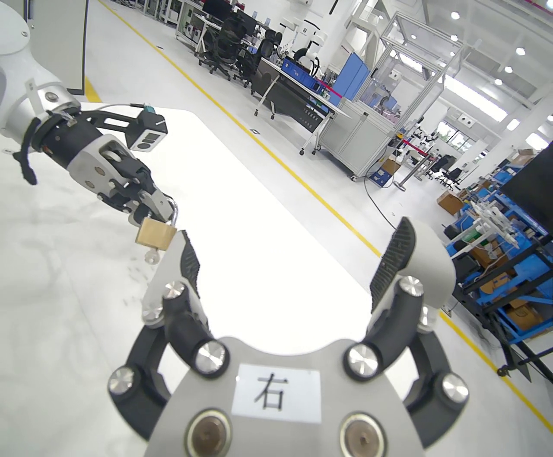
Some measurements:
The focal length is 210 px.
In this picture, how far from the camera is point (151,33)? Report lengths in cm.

399.9cm

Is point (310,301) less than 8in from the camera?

no

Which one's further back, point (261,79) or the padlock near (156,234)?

point (261,79)

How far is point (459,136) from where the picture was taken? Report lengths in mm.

5300mm

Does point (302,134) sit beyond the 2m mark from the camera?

yes

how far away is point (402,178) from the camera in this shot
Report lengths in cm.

484.3cm

